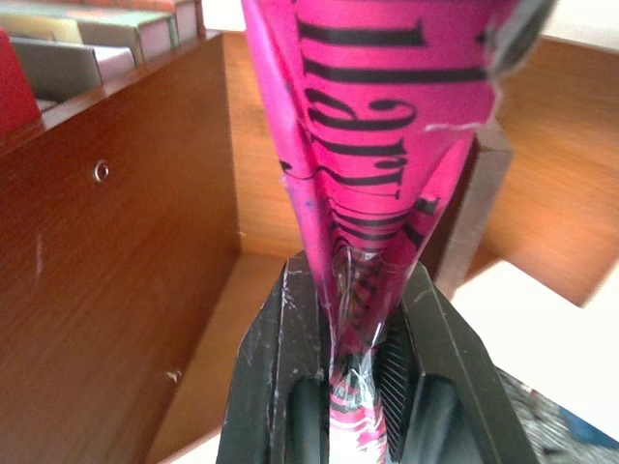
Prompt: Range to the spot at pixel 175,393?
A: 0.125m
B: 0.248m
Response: B

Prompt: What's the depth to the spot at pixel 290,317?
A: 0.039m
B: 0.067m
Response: B

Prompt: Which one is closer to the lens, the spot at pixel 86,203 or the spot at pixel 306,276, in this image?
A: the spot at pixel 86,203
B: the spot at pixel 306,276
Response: B

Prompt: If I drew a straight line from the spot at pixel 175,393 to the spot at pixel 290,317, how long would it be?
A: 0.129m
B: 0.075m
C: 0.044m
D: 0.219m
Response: D

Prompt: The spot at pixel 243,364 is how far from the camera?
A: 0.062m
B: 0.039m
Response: A

